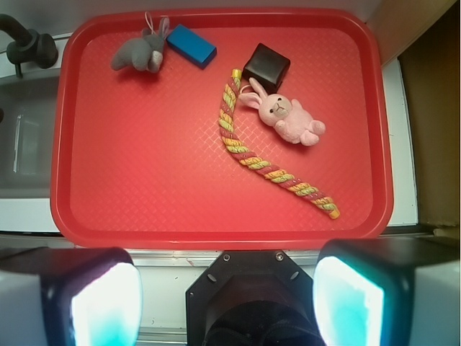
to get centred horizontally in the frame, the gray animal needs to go right.
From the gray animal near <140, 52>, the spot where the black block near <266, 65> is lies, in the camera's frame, 14.5cm right, 0.5cm down and 2.1cm forward.
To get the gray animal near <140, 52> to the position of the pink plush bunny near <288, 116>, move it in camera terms 16.5cm right, 7.1cm down and 0.6cm forward.
